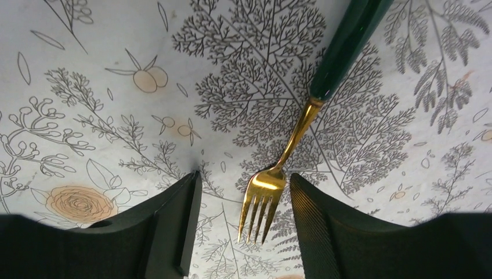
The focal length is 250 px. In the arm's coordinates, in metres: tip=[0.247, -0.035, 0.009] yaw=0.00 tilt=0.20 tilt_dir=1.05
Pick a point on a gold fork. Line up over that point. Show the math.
Gold fork: at (256, 201)
Going straight down, the gripper lands at: (243, 172)
Offset right in the picture ≈ 0.009 m
Offset up in the picture ≈ -0.026 m
Picture right, in the arm's axes = (cos(yaw), sin(yaw)) = (cos(0.00), sin(0.00)) = (1.000, 0.000)
Picture up, in the arm's axes = (-sin(yaw), cos(yaw)) = (0.000, 1.000)
Move = offset right · picture right + offset up · picture up = 0.009 · (1.000, 0.000) + (-0.026) · (0.000, 1.000) = (0.009, -0.026) m
Goal = tip + move = (0.247, -0.035) + (0.009, -0.026) = (0.256, -0.061) m
Distance to move = √(0.009² + (-0.026)²) = 0.028 m
Lined up before the move (within 0.02 m)? 0.028 ≥ 0.02, so no
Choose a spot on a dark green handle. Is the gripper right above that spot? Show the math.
Dark green handle: at (347, 47)
Going straight down, the gripper lands at: (243, 172)
Offset right in the picture ≈ 0.043 m
Offset up in the picture ≈ 0.075 m
Picture right, in the arm's axes = (cos(yaw), sin(yaw)) = (cos(0.00), sin(0.00)) = (1.000, 0.000)
Picture up, in the arm's axes = (-sin(yaw), cos(yaw)) = (0.000, 1.000)
Move = offset right · picture right + offset up · picture up = 0.043 · (1.000, 0.000) + 0.075 · (0.000, 1.000) = (0.043, 0.075) m
Goal = tip + move = (0.247, -0.035) + (0.043, 0.075) = (0.290, 0.040) m
Distance to move = √(0.043² + 0.075²) = 0.086 m
Lined up (within 0.02 m)? 0.086 ≥ 0.02, so no
